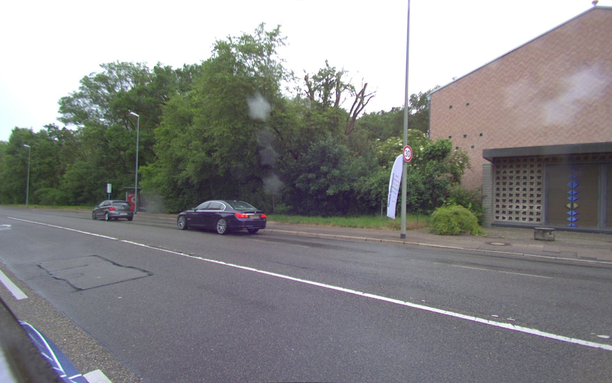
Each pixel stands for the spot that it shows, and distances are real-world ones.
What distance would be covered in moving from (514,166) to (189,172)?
72.5ft

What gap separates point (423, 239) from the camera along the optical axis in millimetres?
11816

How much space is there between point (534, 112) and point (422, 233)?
40.3ft

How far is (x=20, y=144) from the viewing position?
6186 cm

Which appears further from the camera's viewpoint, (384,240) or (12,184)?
(12,184)

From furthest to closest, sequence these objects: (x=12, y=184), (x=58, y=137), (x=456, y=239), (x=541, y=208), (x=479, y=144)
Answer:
1. (x=12, y=184)
2. (x=58, y=137)
3. (x=479, y=144)
4. (x=541, y=208)
5. (x=456, y=239)

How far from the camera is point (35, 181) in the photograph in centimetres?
5659

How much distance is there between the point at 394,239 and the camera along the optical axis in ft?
38.9

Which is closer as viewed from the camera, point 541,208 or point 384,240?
point 384,240

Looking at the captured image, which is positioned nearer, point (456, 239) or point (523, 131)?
point (456, 239)

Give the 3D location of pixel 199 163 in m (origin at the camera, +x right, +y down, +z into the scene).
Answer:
(-7.96, -2.01, 24.95)

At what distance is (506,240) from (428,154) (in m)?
7.97

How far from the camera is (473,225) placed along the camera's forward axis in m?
12.7

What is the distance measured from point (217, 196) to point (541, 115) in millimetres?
24196

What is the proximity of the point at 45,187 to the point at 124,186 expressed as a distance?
22765mm

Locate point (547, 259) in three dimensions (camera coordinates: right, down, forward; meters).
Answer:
(6.55, 1.77, 8.45)

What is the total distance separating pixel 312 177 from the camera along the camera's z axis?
19.8 metres

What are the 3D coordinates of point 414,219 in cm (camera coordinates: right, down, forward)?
(595, 146, 1675)

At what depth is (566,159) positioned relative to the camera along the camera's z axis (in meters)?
15.6

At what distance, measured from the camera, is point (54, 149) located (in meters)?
54.5

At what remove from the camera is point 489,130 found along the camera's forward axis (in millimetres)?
20819

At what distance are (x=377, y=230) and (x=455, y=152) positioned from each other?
8851 mm

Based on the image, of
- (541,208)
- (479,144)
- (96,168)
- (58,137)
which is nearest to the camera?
(541,208)
